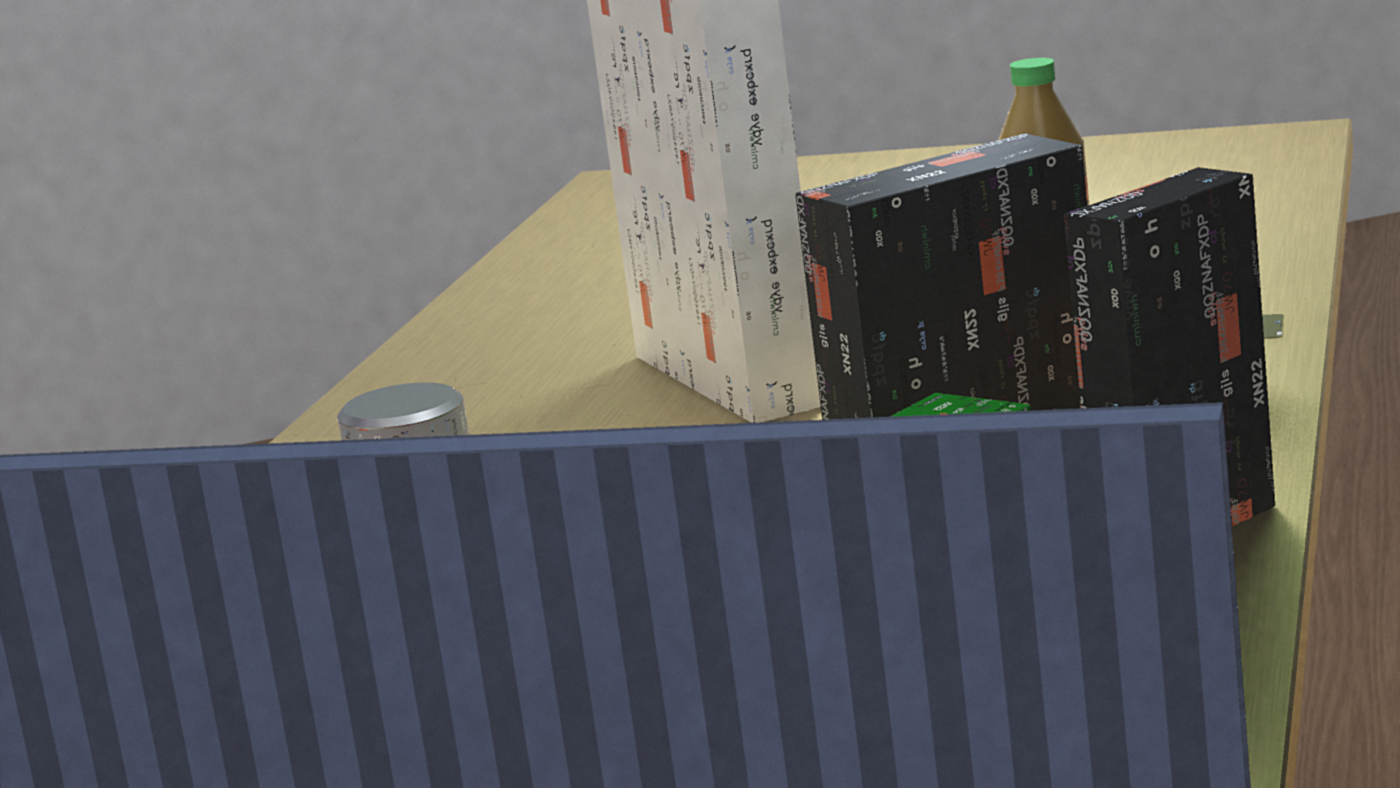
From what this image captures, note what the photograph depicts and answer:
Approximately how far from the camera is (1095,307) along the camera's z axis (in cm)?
147.3

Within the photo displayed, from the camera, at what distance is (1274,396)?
1746 mm

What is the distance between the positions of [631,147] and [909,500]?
1.045 meters

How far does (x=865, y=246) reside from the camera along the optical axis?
158.7cm

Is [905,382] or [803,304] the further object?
[803,304]

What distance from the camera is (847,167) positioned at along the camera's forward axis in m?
2.515

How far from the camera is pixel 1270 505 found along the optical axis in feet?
5.110

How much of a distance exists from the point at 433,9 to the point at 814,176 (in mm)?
2319

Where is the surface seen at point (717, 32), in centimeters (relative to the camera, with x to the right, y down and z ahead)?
(1.1, -23.1, 175.0)

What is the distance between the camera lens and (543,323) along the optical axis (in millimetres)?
2134

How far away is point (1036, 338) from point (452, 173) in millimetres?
3205

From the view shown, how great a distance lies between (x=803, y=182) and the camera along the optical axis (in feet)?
8.137

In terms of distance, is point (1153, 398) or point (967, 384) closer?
point (1153, 398)

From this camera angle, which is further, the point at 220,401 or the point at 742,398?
the point at 220,401

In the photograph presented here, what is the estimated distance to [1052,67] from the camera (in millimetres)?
1885

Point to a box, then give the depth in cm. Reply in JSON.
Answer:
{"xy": [1177, 312], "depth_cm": 148.2}

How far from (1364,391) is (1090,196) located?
2147mm

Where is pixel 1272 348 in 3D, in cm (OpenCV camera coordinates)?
(38.4, -3.1, 184.1)
